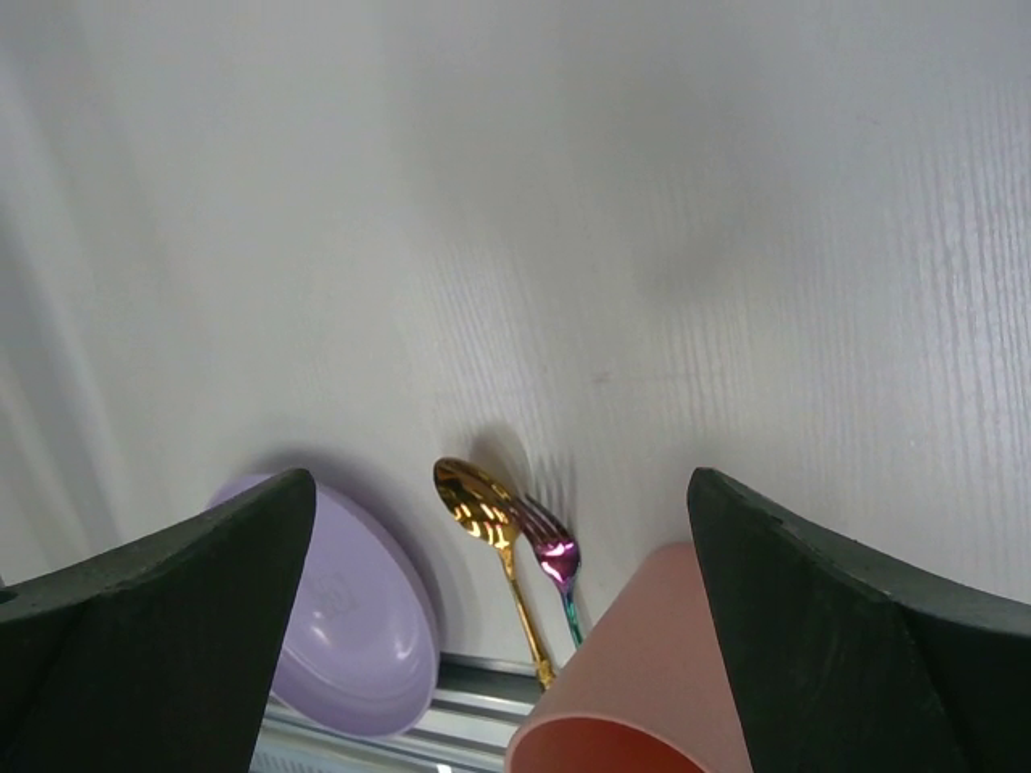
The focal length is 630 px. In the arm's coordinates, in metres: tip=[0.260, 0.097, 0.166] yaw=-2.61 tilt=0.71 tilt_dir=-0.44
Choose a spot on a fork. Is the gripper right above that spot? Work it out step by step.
Fork: at (556, 551)
Where the gripper would land: (655, 345)
Error right in the image ≈ -0.043 m
Error up in the image ≈ -0.115 m
Image right, in the arm's axes = (cos(yaw), sin(yaw)) = (cos(-2.61), sin(-2.61)) = (-0.862, -0.507)
Image up, in the arm's axes = (-sin(yaw), cos(yaw)) = (0.507, -0.862)
Move = error right × image right + error up × image up = -0.043 × (-0.862, -0.507) + (-0.115) × (0.507, -0.862) = (-0.021, 0.121) m
Target = tip + move = (0.260, 0.097) + (-0.021, 0.121) = (0.239, 0.218) m
Length of the move = √((-0.021)² + 0.121²) = 0.123 m
Lined up (within 0.02 m)? 0.123 ≥ 0.02, so no
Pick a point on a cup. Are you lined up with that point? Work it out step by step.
Cup: at (641, 701)
Where the gripper would land: (655, 345)
Error right in the image ≈ 0.029 m (measured parallel to the ground, though from here the point appears left of the landing spot)
Error up in the image ≈ -0.090 m
Image right, in the arm's axes = (cos(yaw), sin(yaw)) = (cos(-2.61), sin(-2.61)) = (-0.862, -0.507)
Image up, in the arm's axes = (-sin(yaw), cos(yaw)) = (0.507, -0.862)
Move = error right × image right + error up × image up = 0.029 × (-0.862, -0.507) + (-0.090) × (0.507, -0.862) = (-0.071, 0.063) m
Target = tip + move = (0.260, 0.097) + (-0.071, 0.063) = (0.189, 0.160) m
Length of the move = √((-0.071)² + 0.063²) = 0.095 m
Lined up (within 0.02 m)? 0.095 ≥ 0.02, so no
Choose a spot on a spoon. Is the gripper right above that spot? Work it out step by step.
Spoon: at (477, 500)
Where the gripper would land: (655, 345)
Error right in the image ≈ -0.083 m
Error up in the image ≈ -0.087 m
Image right, in the arm's axes = (cos(yaw), sin(yaw)) = (cos(-2.61), sin(-2.61)) = (-0.862, -0.507)
Image up, in the arm's axes = (-sin(yaw), cos(yaw)) = (0.507, -0.862)
Move = error right × image right + error up × image up = -0.083 × (-0.862, -0.507) + (-0.087) × (0.507, -0.862) = (0.027, 0.117) m
Target = tip + move = (0.260, 0.097) + (0.027, 0.117) = (0.287, 0.214) m
Length of the move = √(0.027² + 0.117²) = 0.120 m
Lined up (within 0.02 m)? 0.120 ≥ 0.02, so no
